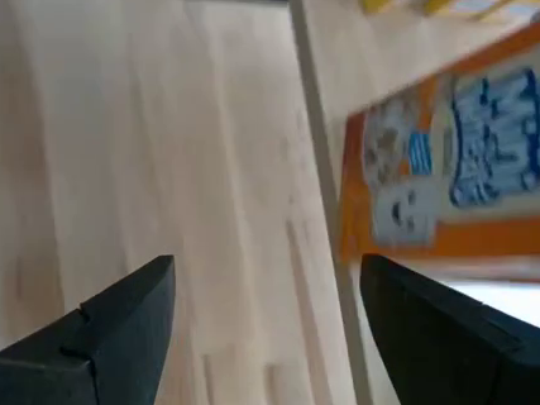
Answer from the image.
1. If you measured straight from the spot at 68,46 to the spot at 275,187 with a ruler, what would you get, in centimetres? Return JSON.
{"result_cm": 19.2}
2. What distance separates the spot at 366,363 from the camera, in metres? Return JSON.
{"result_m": 0.192}
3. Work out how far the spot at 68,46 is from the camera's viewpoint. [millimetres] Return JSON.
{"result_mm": 282}
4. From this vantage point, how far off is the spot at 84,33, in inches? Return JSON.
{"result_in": 11.3}
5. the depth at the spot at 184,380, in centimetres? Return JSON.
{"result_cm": 29.3}
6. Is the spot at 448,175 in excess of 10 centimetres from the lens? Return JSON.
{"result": true}
